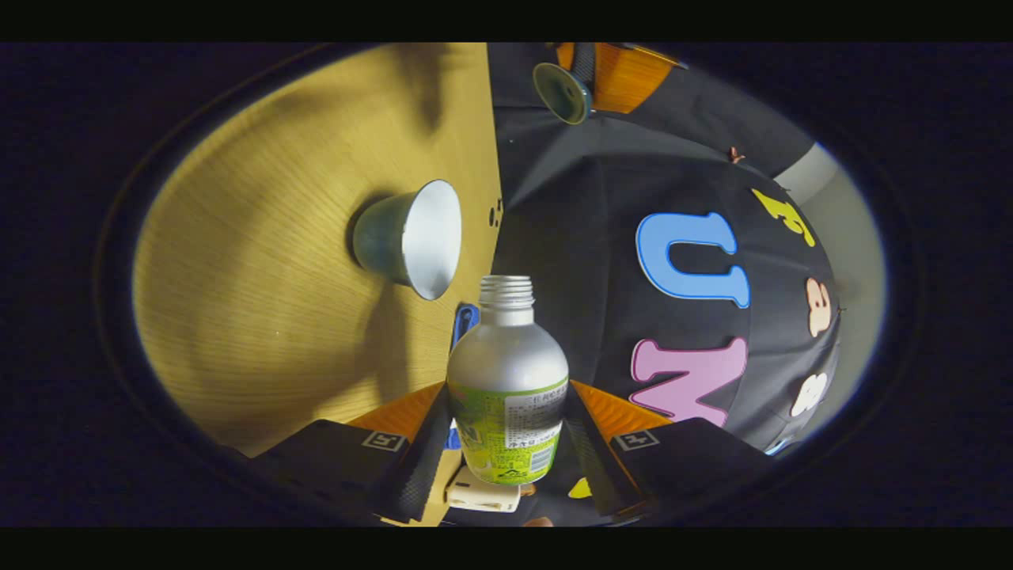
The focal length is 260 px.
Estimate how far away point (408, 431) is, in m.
0.089
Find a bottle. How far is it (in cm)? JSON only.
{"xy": [508, 370], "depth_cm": 10.8}
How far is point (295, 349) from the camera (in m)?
0.088
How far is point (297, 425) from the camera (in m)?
0.082
